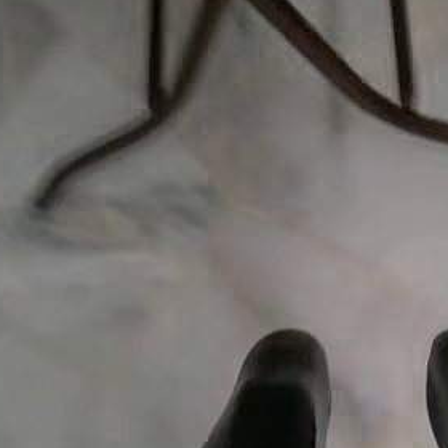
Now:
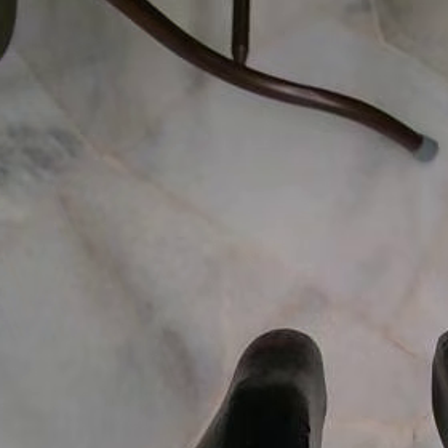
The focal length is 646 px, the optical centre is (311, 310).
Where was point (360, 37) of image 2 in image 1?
out of view
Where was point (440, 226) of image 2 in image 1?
out of view
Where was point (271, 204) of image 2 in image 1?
[423, 246]
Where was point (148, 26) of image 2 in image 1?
[328, 77]
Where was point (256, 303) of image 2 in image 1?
[419, 347]
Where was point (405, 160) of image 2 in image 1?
out of view
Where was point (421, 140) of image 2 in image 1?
out of view
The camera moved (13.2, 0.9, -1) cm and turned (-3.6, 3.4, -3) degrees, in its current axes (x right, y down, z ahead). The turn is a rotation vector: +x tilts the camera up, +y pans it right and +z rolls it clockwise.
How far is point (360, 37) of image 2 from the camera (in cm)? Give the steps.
In image 1: out of view, so can't triangulate
Estimated depth: about 78.9 cm
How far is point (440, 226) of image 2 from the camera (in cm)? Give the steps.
In image 1: out of view, so can't triangulate
Estimated depth: about 71.3 cm
